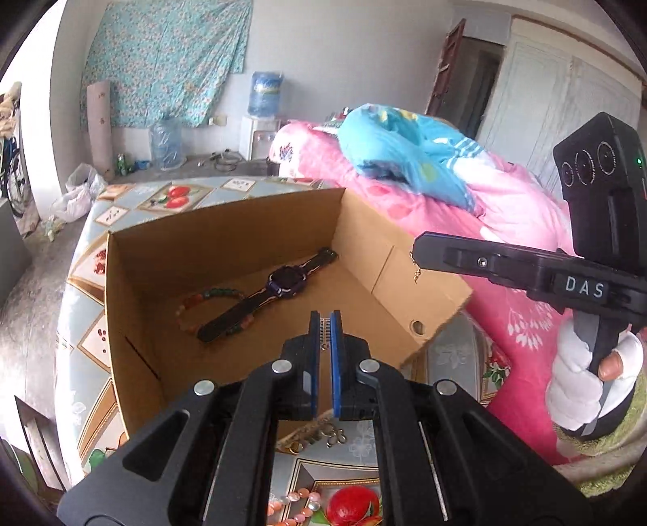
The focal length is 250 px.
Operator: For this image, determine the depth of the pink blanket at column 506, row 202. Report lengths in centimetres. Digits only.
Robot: 51.1
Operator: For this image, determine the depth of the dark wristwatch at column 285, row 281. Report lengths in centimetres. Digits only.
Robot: 31.1
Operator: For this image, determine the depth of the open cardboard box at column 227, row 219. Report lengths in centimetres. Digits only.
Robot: 25.6
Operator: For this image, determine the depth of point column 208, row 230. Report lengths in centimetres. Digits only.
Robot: 25.0
